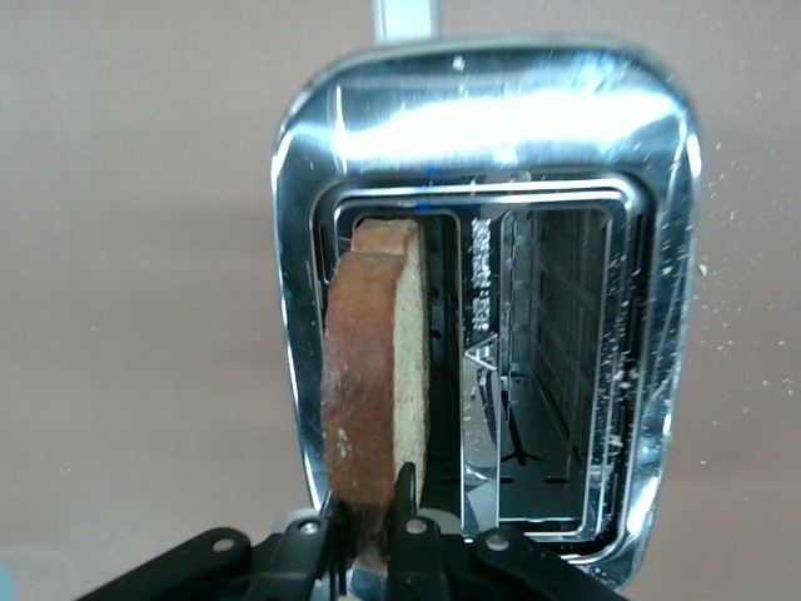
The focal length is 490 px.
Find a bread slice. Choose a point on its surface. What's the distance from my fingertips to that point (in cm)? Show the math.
Where the fingertips would meet: at (374, 489), depth ≈ 16.4 cm
Bread slice: at (373, 410), depth ≈ 12.1 cm
Ahead = object depth - fingertip depth = 12.1 - 16.4 = -4.3 cm
Right of the fingertips ≈ 0.3 cm
Down from the fingertips ≈ -3.6 cm
Total distance = √(ahead² + right² + down²) = √((-4.3)² + 0.3² + (-3.6)²) = 5.6 cm
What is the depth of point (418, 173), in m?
0.162
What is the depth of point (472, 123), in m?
0.156
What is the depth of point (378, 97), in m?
0.155
